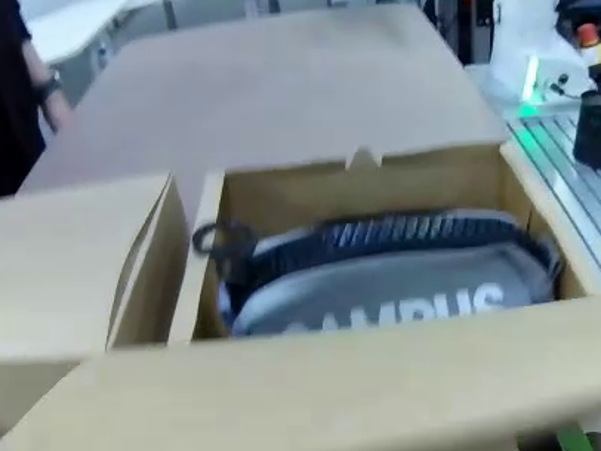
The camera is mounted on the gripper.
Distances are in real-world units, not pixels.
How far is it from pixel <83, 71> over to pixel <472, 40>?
149.2 centimetres.

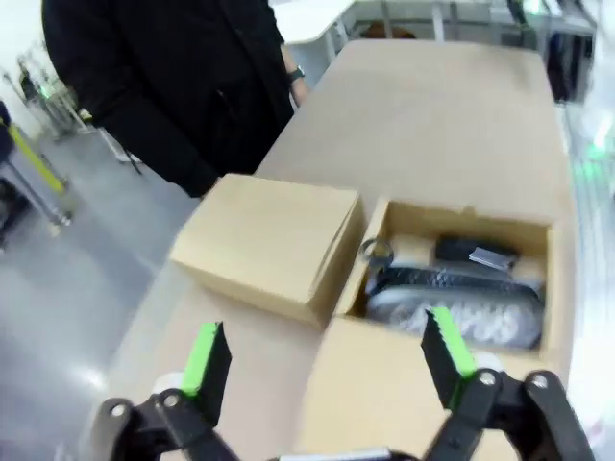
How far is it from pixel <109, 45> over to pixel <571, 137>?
102.0 centimetres.

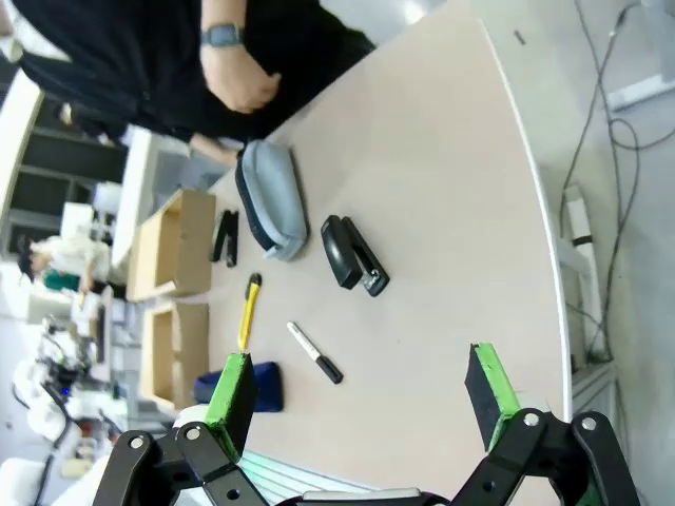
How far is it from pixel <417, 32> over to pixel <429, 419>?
49.0 centimetres.

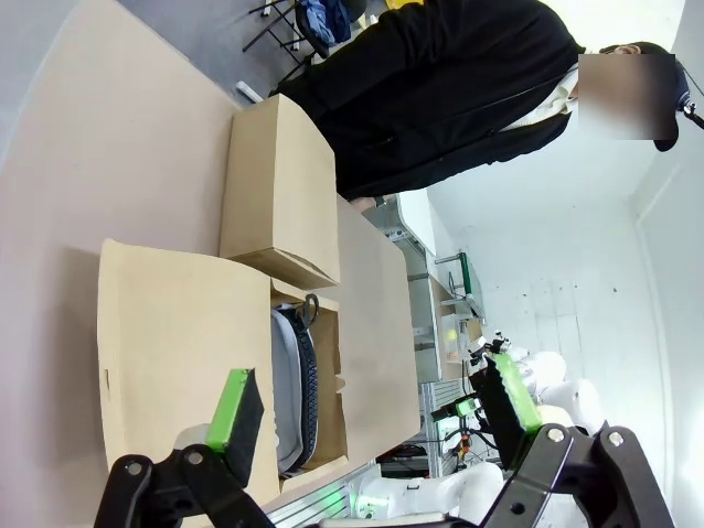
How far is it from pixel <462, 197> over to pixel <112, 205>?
318.2 centimetres.

